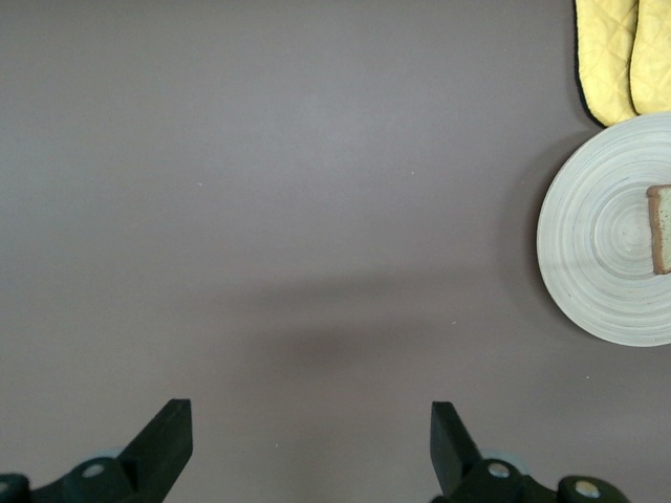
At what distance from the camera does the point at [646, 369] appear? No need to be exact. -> 0.57 m.
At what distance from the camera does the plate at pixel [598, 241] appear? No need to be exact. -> 0.53 m.
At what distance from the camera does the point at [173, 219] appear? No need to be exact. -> 0.54 m.
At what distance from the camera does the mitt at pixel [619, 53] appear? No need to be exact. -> 0.49 m.
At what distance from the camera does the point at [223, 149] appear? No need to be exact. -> 0.53 m.
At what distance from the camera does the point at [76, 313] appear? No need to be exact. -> 0.56 m.
